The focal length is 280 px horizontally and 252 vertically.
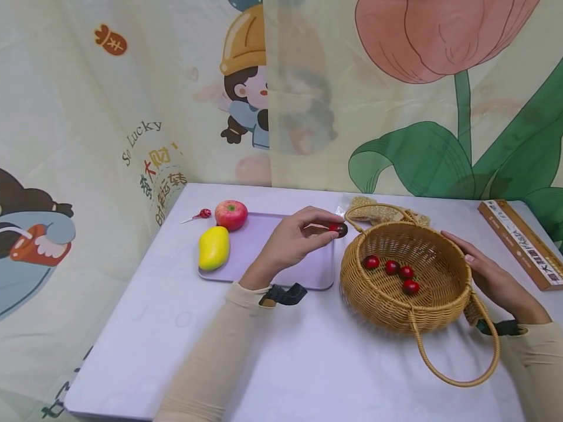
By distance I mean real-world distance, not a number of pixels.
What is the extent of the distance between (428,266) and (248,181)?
21.46 inches

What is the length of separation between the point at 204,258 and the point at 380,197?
510mm

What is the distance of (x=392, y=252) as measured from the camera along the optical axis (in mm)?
631

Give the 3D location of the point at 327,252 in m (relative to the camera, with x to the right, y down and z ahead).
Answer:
(0.109, 0.111, 0.651)

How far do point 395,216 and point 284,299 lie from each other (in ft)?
1.294

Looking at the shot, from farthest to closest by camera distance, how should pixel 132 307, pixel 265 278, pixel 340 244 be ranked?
pixel 340 244 > pixel 132 307 > pixel 265 278

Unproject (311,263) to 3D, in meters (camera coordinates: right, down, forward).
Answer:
(0.071, 0.137, 0.648)

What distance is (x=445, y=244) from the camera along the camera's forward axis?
0.525m

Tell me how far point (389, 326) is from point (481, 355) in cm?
19.8

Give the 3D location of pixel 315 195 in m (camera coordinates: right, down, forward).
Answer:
(0.099, -0.048, 0.798)

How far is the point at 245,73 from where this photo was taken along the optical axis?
0.592m

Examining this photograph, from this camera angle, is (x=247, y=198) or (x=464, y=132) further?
(x=247, y=198)

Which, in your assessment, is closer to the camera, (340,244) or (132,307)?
(132,307)

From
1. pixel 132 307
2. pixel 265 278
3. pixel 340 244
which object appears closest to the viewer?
pixel 265 278

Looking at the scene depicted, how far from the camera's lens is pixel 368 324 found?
53.3 cm

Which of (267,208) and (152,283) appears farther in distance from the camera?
(267,208)

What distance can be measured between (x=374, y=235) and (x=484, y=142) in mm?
357

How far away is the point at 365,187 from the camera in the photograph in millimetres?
778

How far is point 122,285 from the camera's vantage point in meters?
0.607

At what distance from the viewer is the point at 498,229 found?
66.0 cm

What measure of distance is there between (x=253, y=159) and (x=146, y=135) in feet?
0.929

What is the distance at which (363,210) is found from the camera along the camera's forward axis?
703 millimetres

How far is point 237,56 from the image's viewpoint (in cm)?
55.9
